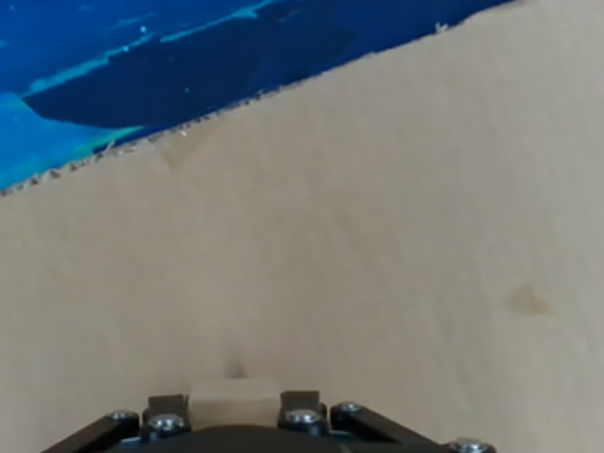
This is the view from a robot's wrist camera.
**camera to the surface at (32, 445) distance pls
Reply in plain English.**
The distance between the camera and the surface at (32, 445) comes out to 29.5 centimeters.

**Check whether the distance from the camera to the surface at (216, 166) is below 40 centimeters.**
Yes.

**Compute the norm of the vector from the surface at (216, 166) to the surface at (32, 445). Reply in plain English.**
The Euclidean distance from the surface at (216, 166) to the surface at (32, 445) measures 12.7 centimeters.

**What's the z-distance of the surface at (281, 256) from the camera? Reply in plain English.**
The surface at (281, 256) is at a depth of 29.6 centimeters.

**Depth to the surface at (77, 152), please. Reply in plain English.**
Seen from the camera, the surface at (77, 152) lies at a depth of 29.3 centimeters.

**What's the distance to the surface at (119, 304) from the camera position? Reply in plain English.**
The surface at (119, 304) sits 29.4 centimeters from the camera.

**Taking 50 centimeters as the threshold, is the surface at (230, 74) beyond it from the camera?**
No.

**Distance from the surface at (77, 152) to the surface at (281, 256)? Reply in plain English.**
In the real scene, the surface at (281, 256) and the surface at (77, 152) are separated by 8.7 centimeters, point to point.

